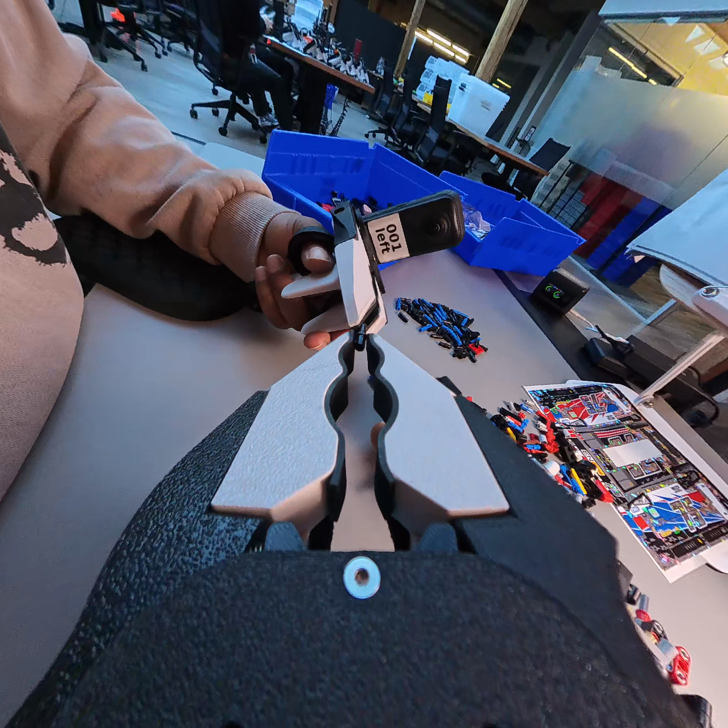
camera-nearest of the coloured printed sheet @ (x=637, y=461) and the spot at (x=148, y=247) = spot at (x=148, y=247)
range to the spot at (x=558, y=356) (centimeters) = 46.6
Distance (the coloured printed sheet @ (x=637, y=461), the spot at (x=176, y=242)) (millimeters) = 530
